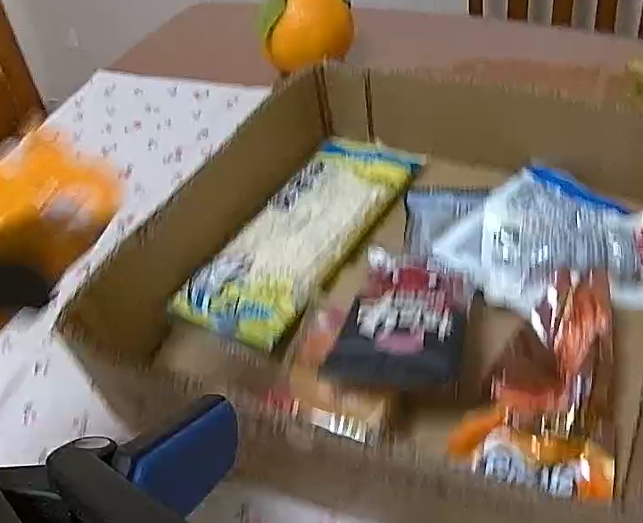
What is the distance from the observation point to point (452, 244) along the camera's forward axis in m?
0.341

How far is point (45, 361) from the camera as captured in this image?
0.375 meters

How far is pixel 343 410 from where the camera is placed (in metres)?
0.282

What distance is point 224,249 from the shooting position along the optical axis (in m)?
0.367

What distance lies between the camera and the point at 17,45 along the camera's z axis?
596mm

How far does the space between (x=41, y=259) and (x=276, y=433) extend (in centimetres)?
10.5

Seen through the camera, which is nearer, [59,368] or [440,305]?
[440,305]

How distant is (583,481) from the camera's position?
0.244 m

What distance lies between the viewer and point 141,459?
3.98 inches

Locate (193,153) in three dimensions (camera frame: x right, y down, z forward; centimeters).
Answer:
(-9.9, -8.1, 49.9)

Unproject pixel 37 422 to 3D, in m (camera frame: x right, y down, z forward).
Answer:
(-0.163, 0.089, 0.344)

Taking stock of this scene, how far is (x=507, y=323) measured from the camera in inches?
12.58

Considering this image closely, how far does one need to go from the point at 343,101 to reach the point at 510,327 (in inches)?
7.80

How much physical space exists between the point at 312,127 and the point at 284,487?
24.6cm

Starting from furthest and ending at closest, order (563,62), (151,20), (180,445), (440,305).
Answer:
(151,20), (563,62), (440,305), (180,445)

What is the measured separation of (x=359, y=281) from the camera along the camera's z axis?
13.82 inches

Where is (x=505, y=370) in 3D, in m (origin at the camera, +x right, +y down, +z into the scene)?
(0.078, 0.048, 0.276)

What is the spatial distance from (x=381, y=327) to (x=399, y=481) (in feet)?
0.254

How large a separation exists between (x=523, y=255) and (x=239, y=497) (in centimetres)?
18.4

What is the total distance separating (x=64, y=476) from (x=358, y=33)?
1.921 feet

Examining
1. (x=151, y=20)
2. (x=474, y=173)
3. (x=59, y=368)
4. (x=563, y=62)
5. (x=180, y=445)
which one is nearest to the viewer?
(x=180, y=445)

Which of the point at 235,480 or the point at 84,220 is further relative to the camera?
the point at 235,480

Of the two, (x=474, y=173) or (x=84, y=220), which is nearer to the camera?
(x=84, y=220)
